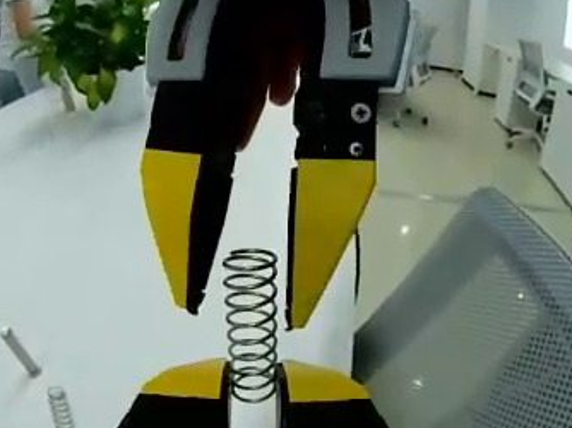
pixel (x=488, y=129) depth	300.1 cm
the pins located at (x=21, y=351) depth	22.8 cm
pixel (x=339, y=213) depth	9.1 cm
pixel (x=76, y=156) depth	60.9 cm
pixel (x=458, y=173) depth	226.1 cm
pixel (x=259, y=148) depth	63.3 cm
